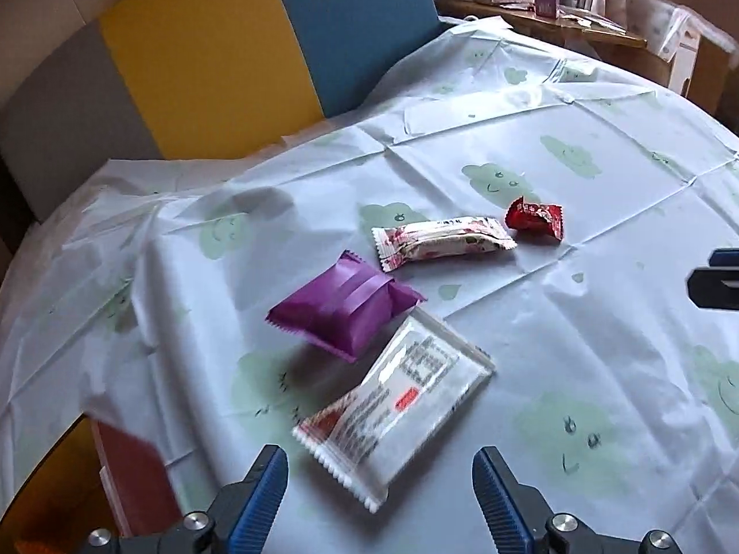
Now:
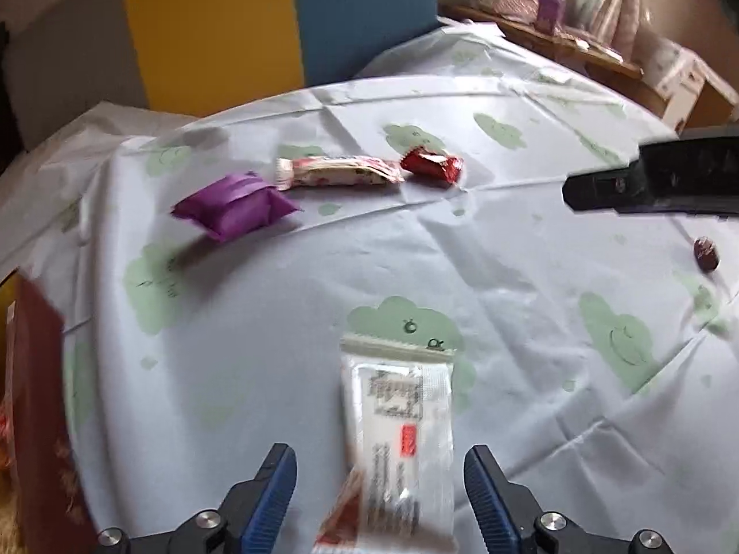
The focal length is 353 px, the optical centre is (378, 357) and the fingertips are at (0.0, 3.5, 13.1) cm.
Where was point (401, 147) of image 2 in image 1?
[491, 194]
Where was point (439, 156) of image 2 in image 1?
[542, 209]
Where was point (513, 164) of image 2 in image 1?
[599, 199]
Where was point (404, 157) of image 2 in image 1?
[507, 213]
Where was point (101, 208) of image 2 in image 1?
[163, 307]
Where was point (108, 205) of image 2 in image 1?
[172, 303]
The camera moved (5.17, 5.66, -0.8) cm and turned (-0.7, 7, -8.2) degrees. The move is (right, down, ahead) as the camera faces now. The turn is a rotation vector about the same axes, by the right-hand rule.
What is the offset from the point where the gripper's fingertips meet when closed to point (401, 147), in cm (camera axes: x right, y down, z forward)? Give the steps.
Match in image 1: (491, 194)
Lens distortion: too large to triangulate
Depth ≈ 24.0 cm
Right of the camera ≈ 1.8 cm
Down from the camera ≈ -16.4 cm
From the fingertips = (right, down, depth) - fingertips = (1.8, -16.4, 24.0) - (0.0, 3.5, 13.1) = (1.8, -19.9, 10.9) cm
Would closing now pinch that exact spot? no
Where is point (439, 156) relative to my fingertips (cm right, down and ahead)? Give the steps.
Match in image 1: (542, 209)
Lens distortion: too large to triangulate
Depth ≈ 21.7 cm
Right of the camera ≈ 4.3 cm
Down from the camera ≈ -14.1 cm
From the fingertips = (right, down, depth) - fingertips = (4.3, -14.1, 21.7) - (0.0, 3.5, 13.1) = (4.3, -17.6, 8.6) cm
Would closing now pinch that exact spot? no
